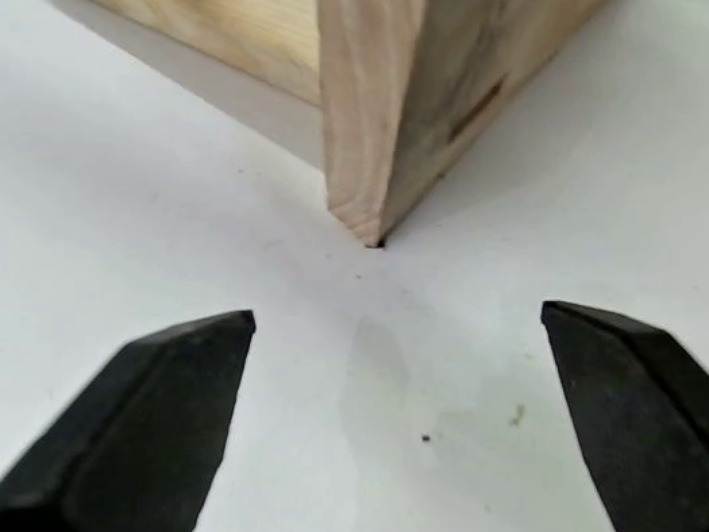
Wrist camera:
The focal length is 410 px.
Prompt: What is the true 3D distance from the surface at (404, 397) to the surface at (274, 138)? A rough figure will do. Spell it out.
Response: Five inches

Prompt: Which object has the greater depth, the surface at (188, 111) or the surface at (404, 397)?
Response: The surface at (188, 111)

Prompt: The surface at (273, 61): less than 4 inches from camera?
Response: No

Prompt: Figure out whether the surface at (274, 138) or the surface at (340, 200) is nearer the camera.
Response: The surface at (340, 200)

Prompt: depth of the surface at (450, 392)
A rough figure will do. Spell it out.
Response: Five inches

Prompt: Give me the direct distance from the surface at (450, 392) to the surface at (340, 200). A rough figure will do. Spell it out.
Response: Three inches

